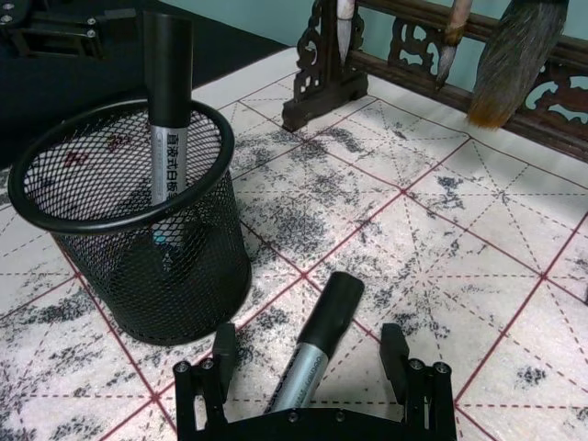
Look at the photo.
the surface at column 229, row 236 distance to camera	172mm
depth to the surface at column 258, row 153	302mm
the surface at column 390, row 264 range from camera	222mm
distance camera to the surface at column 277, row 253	230mm
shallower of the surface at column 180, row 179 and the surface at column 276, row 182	The surface at column 180, row 179
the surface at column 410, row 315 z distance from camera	199mm
